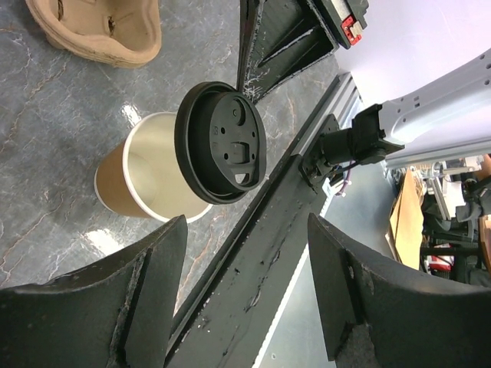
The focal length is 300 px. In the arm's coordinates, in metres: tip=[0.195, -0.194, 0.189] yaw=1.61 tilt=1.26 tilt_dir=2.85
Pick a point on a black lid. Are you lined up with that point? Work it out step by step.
Black lid: at (219, 132)
Where the gripper would land if lowered vertically: (106, 239)
Error right in the picture ≈ 0.008 m
Error up in the picture ≈ 0.062 m
Picture right, in the arm's axes = (cos(yaw), sin(yaw)) = (cos(1.61), sin(1.61)) = (-0.039, 0.999)
Picture up, in the arm's axes = (-sin(yaw), cos(yaw)) = (-0.999, -0.039)
Move = error right × picture right + error up × picture up = 0.008 × (-0.039, 0.999) + 0.062 × (-0.999, -0.039) = (-0.062, 0.006) m
New position = tip + move = (0.195, -0.194) + (-0.062, 0.006) = (0.133, -0.188) m
Distance to move = √((-0.062)² + 0.006²) = 0.062 m
Lined up (within 0.02 m)? 0.062 ≥ 0.02, so no
